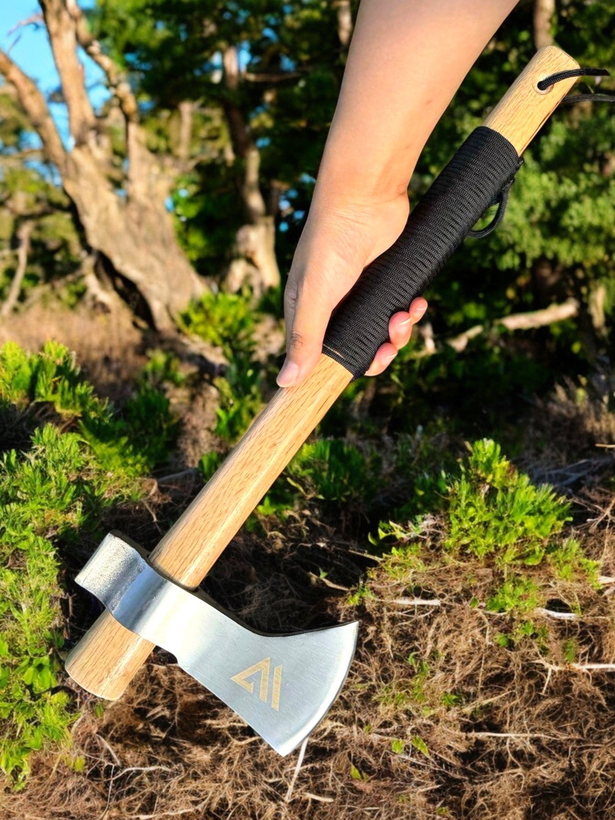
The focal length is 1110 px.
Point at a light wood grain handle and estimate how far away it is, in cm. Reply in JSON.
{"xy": [273, 439], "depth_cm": 59.2}
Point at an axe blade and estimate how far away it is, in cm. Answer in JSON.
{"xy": [226, 645], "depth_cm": 59.8}
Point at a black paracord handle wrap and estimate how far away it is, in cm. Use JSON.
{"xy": [421, 249], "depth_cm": 61.2}
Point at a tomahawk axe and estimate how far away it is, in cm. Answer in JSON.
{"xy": [263, 454], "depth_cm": 59.1}
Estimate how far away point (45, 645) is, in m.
0.682
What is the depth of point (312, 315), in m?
0.591
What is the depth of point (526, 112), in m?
0.621
